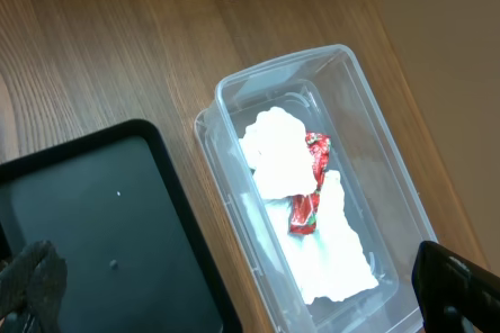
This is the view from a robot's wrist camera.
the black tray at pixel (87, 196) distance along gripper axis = 25.2 centimeters.
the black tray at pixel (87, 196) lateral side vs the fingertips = Left.
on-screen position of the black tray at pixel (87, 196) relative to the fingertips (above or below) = Above.
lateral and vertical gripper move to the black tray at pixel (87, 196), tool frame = 16.5 centimeters left, 16.5 centimeters down.
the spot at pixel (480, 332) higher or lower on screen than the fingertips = Lower.
